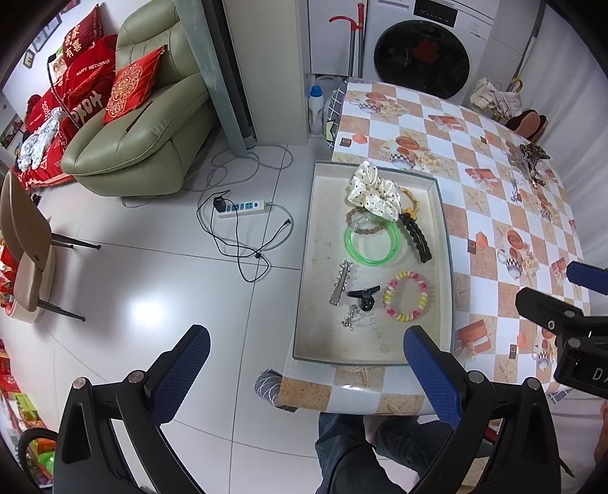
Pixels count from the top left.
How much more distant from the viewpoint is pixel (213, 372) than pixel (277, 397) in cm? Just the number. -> 51.3
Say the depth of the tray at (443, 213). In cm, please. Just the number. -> 31.6
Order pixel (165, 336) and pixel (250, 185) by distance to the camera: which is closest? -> pixel (165, 336)
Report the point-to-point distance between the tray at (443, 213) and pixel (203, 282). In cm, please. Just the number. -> 87.5
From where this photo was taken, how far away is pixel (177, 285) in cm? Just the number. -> 89.6
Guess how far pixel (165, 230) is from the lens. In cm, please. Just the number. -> 98.7
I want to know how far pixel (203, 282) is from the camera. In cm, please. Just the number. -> 89.7
